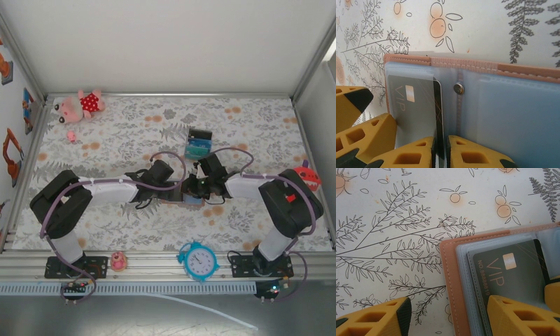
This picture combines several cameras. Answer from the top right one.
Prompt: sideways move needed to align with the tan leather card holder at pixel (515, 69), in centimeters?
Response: right 3.3 centimeters

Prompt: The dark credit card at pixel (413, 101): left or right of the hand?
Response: left

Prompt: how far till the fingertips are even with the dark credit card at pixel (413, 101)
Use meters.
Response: about 0.019 meters

